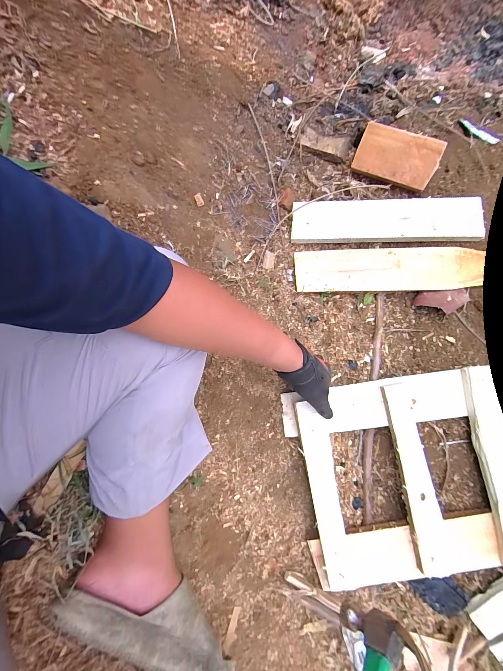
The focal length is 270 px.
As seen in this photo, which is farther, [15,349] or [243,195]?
[243,195]

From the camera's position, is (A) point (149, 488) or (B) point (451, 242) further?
(B) point (451, 242)

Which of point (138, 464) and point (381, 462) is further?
point (381, 462)

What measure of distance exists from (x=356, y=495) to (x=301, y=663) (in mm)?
305

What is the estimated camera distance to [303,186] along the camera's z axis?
64.0cm

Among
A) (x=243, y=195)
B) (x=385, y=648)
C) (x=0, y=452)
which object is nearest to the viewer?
(x=385, y=648)

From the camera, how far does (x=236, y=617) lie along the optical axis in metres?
0.477

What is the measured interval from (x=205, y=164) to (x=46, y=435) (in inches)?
22.72

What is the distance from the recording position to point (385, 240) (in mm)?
586

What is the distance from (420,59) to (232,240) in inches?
28.31

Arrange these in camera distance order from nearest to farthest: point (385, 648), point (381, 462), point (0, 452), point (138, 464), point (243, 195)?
1. point (385, 648)
2. point (0, 452)
3. point (138, 464)
4. point (381, 462)
5. point (243, 195)

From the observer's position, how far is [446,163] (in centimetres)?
60.5

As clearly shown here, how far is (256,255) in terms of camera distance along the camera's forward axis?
1.939ft

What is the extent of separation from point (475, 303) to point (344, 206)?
335 mm

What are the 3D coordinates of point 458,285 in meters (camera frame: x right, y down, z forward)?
(0.416, -0.101, 0.547)

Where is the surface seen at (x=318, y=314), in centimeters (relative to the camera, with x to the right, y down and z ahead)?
(14.1, -4.5, 57.7)

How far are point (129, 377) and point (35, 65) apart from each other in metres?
0.622

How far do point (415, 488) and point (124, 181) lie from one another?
0.790 m

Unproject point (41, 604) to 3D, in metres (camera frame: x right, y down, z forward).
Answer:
(-0.306, 0.391, 0.396)

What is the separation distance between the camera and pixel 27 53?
49.8 centimetres

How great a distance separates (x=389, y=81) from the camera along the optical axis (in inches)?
27.25

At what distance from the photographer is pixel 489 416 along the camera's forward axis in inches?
19.54

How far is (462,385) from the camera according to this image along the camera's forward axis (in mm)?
516
